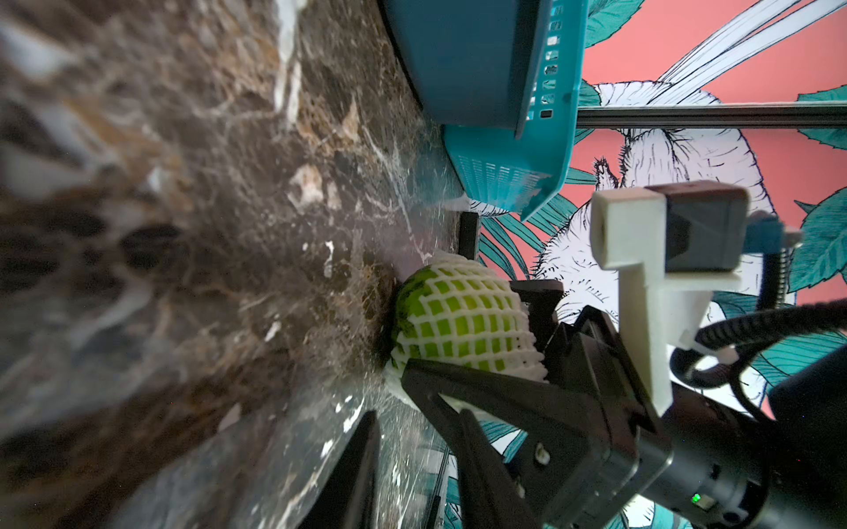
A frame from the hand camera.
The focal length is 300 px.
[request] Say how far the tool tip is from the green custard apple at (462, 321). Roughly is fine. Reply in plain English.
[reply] Straight-line range from the fingertips to the green custard apple at (462, 321): 0.06 meters.
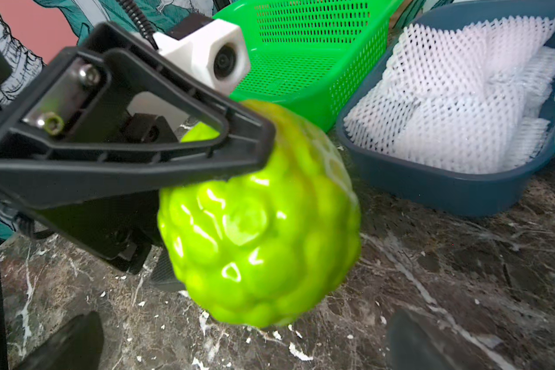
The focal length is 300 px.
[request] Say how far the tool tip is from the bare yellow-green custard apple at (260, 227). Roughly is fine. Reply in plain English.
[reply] Straight-line range from the fingertips to the bare yellow-green custard apple at (260, 227): 0.04 meters.
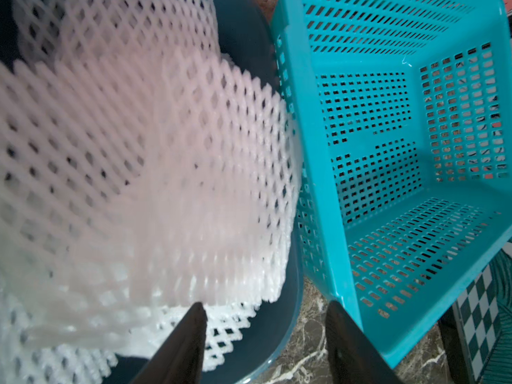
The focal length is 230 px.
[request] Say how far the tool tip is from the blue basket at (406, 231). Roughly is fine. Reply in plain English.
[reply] Straight-line range from the fingertips to the blue basket at (406, 231): 0.25 meters.
